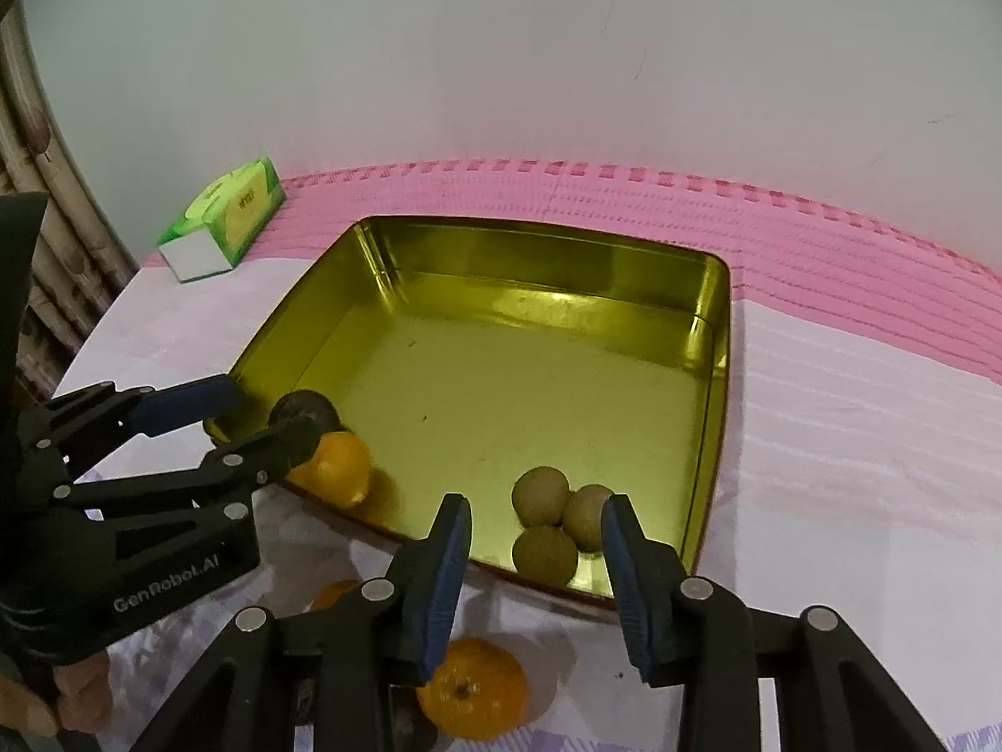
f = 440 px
width of the small brown-green fruit at <543, 551> ... 26 mm
dist the small brown-green fruit at <543, 551> to the dark fruit at <299, 404> ... 145 mm
